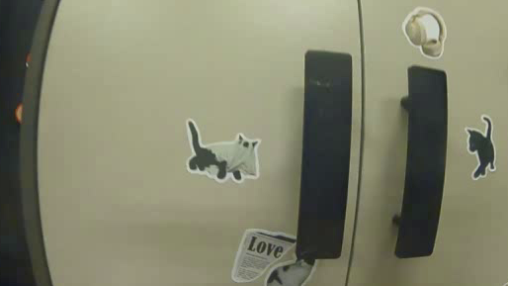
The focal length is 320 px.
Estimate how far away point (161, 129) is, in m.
0.216
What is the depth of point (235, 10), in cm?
20.9
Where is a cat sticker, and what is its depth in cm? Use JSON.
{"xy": [225, 160], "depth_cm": 22.1}
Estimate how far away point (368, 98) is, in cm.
22.2
